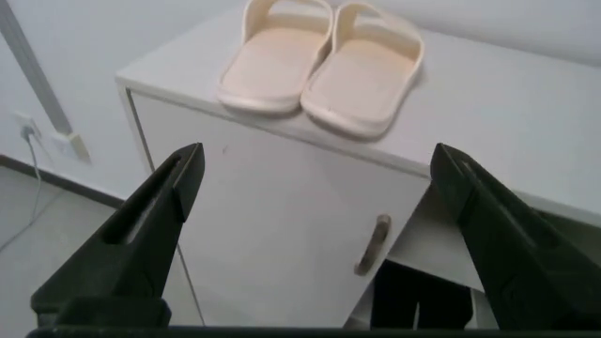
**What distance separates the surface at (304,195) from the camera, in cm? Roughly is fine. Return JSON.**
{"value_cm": 32}

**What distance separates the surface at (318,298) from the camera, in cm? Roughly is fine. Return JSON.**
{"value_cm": 45}

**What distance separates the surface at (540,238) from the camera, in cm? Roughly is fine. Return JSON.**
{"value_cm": 8}

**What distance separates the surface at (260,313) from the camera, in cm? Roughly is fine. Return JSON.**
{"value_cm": 57}

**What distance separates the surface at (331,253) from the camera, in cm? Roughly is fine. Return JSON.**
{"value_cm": 37}

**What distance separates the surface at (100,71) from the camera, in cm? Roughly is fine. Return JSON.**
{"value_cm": 72}

